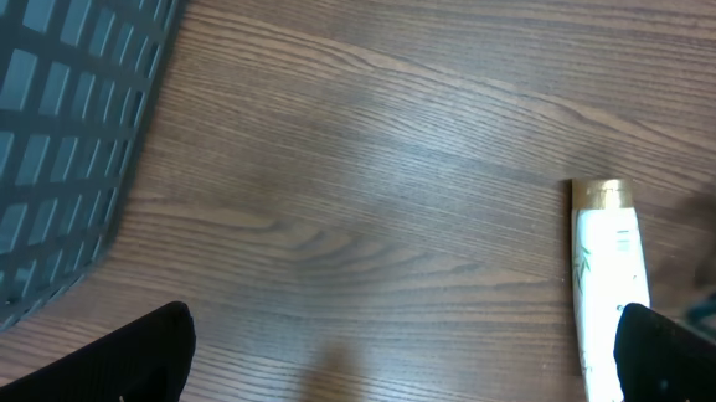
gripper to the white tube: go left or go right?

Right.

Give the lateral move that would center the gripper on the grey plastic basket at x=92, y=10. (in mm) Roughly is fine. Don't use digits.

One hundred fifty-four millimetres to the left.

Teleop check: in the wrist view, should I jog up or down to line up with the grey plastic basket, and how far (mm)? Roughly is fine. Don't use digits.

Sixty-two millimetres up.

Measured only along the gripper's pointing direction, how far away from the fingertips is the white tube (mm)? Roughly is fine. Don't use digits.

One hundred ninety-one millimetres.

